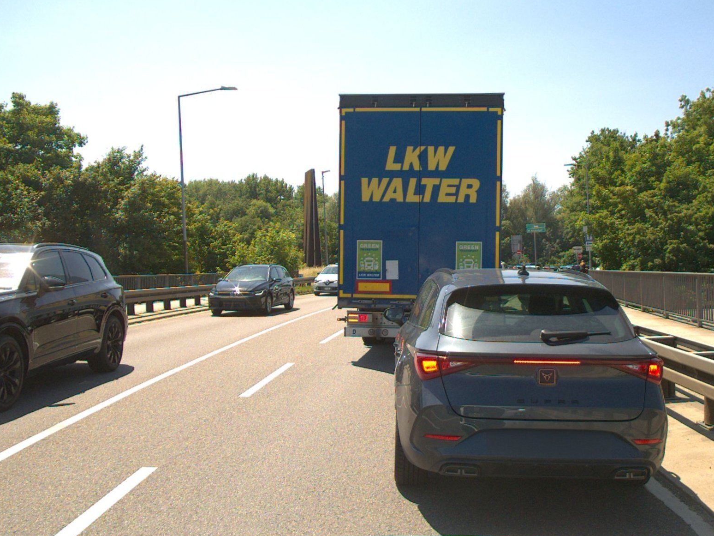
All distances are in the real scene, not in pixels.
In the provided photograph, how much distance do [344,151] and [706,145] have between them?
152 ft

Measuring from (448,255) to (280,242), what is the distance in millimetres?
34068

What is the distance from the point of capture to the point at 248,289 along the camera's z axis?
22434 millimetres

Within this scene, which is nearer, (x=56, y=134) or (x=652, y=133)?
(x=56, y=134)

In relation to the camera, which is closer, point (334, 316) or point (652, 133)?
point (334, 316)

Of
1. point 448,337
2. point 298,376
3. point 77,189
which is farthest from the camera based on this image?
point 77,189

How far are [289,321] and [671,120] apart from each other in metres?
56.8

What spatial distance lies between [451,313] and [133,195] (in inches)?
1144

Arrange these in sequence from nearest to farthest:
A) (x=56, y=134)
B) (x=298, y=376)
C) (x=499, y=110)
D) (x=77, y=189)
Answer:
(x=298, y=376), (x=499, y=110), (x=77, y=189), (x=56, y=134)

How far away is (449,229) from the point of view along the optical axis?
37.5 feet

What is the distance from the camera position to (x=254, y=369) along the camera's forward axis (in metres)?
10.9

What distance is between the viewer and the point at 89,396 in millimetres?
8638

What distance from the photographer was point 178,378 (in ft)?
33.0

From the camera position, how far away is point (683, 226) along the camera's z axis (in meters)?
41.6

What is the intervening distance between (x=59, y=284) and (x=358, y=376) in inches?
155

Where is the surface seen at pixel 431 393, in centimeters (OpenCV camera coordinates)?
(44, 71, 442)

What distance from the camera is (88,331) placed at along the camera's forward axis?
9.82 metres

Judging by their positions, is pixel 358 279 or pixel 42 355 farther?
pixel 358 279

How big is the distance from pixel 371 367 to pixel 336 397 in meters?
2.82

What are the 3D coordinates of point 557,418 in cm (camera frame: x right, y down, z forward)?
(112, 79, 410)

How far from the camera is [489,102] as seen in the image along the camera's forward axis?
11360 millimetres

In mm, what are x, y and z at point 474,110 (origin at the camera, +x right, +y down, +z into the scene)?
(1812, -2304, 11379)

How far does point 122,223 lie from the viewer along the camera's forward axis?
103 feet
